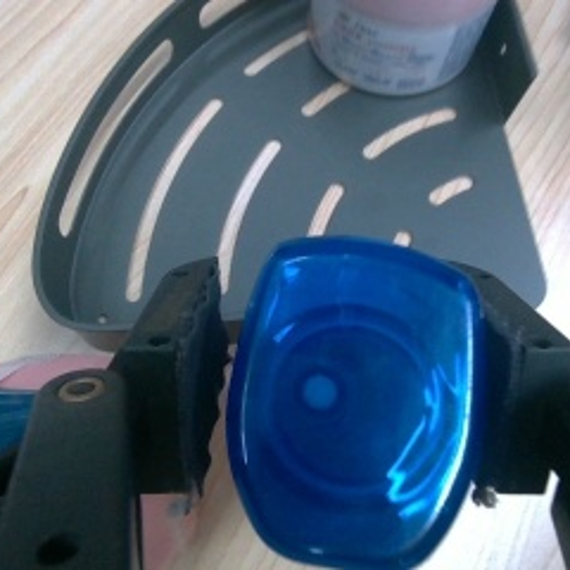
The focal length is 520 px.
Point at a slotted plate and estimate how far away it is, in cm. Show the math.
Location: (255, 155)
Opposite edges: (56, 177), (509, 156)
Size in the image = √((509 - 56)² + (177 - 156)²) = 453 px
Real size ≈ 21.7 cm
Distance from the camera = focal length × real size / size in the image = 520 × 21.7 / 453 = 24.9 cm
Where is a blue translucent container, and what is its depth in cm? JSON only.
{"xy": [352, 421], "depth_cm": 8.2}
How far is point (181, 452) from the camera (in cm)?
8.0
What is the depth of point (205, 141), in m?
0.265
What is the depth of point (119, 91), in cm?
24.3
